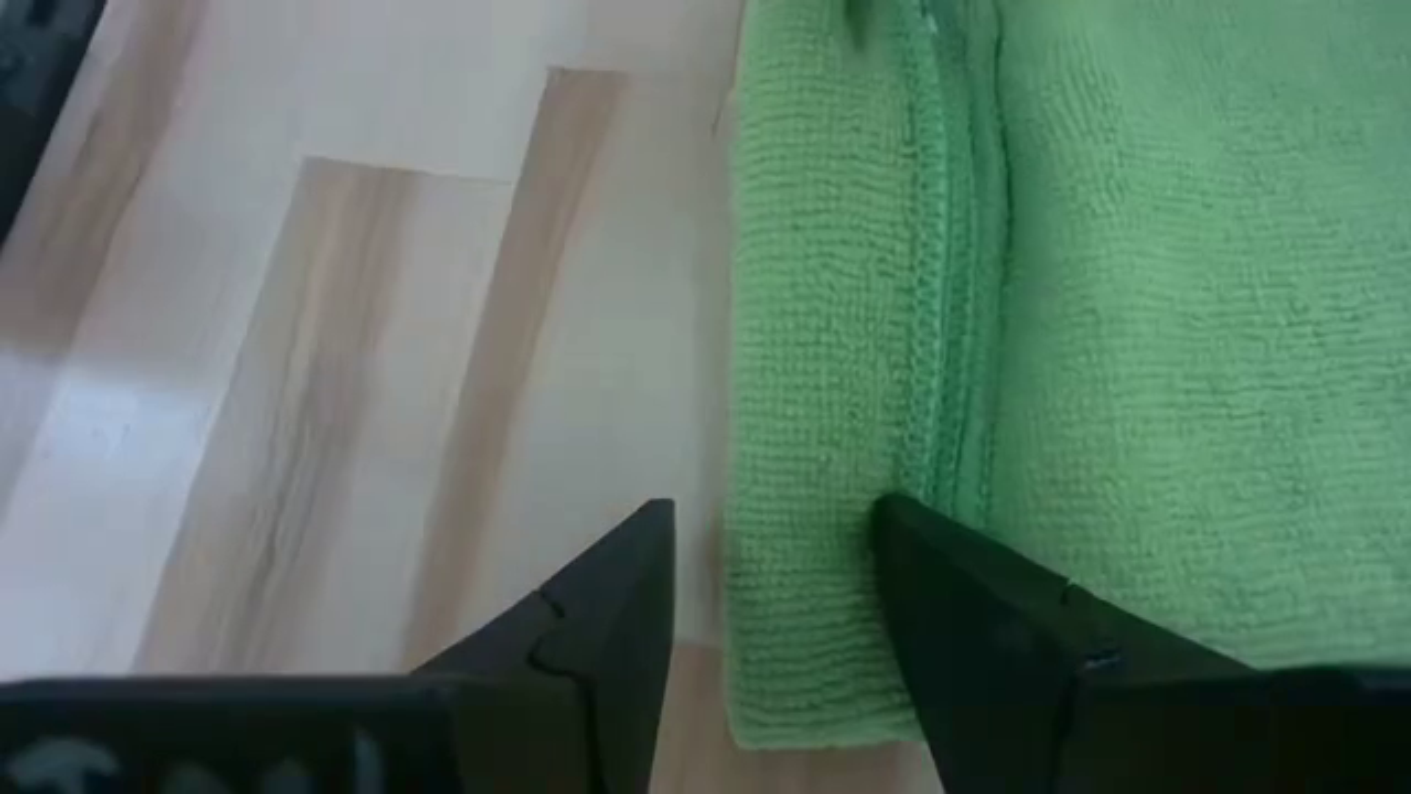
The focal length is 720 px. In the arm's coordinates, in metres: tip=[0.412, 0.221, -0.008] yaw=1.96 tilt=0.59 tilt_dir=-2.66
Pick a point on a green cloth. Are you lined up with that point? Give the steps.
Green cloth: at (1074, 188)
Going straight down, the gripper lands at: (778, 521)
Gap right in the image: about 0.048 m
Gap up in the image: about 0.052 m
Image right, in the arm's axes = (cos(yaw), sin(yaw)) = (cos(1.96), sin(1.96)) = (-0.379, 0.925)
Image up, in the arm's axes = (-sin(yaw), cos(yaw)) = (-0.925, -0.379)
Move = gap right * image right + gap up * image up = 0.048 * (-0.379, 0.925) + 0.052 * (-0.925, -0.379) = (-0.066, 0.025) m
Target = tip + move = (0.412, 0.221) + (-0.066, 0.025) = (0.346, 0.246) m
Length of the move = sqrt((-0.066)^2 + 0.025^2) = 0.071 m
Lined up (within 0.02 m)? 0.071 >= 0.02, so no
